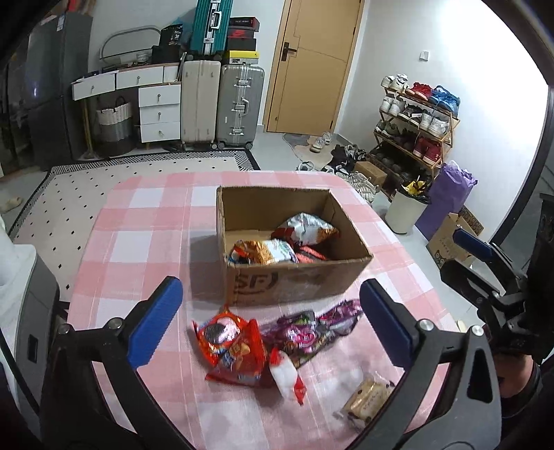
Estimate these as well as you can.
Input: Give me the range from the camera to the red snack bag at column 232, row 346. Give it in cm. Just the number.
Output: 21.4
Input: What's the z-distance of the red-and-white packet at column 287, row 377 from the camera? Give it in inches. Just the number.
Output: 6.6
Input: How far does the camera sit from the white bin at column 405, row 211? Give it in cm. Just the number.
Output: 124.8
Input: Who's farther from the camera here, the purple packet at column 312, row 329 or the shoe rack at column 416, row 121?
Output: shoe rack
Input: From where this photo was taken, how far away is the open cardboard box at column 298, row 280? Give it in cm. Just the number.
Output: 27.2
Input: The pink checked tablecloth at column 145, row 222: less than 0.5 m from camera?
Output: Yep
